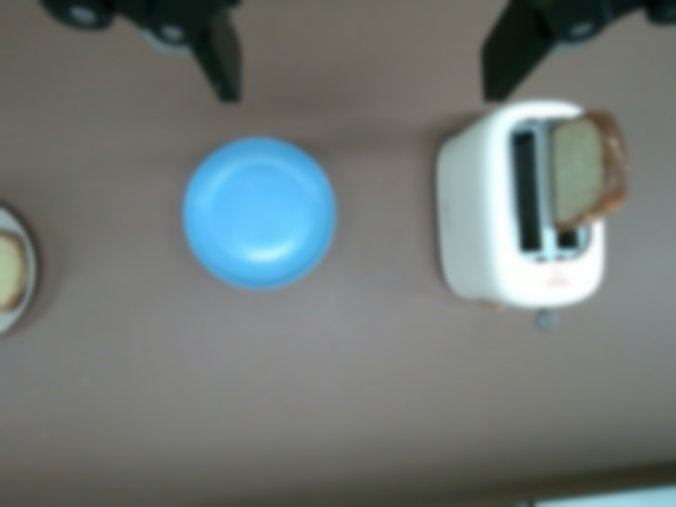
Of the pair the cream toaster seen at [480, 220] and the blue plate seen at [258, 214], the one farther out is the blue plate.
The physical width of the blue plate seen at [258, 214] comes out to 20 cm.
